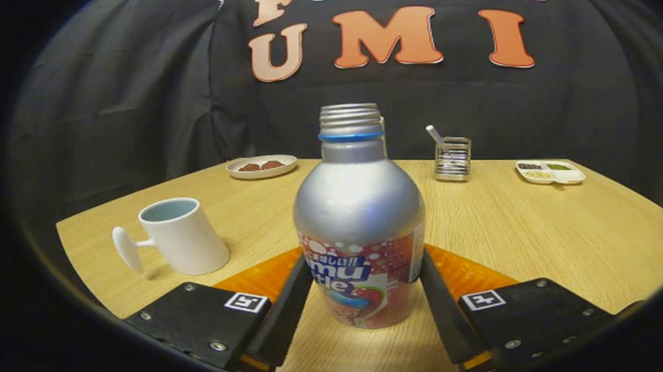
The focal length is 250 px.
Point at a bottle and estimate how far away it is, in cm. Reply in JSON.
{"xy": [359, 221], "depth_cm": 9.7}
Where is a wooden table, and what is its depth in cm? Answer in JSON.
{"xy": [547, 229], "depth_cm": 25.0}
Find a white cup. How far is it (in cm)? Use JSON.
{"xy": [178, 235], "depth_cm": 17.1}
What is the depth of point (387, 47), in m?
0.771
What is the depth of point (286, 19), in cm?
82.1
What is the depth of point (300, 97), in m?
0.920
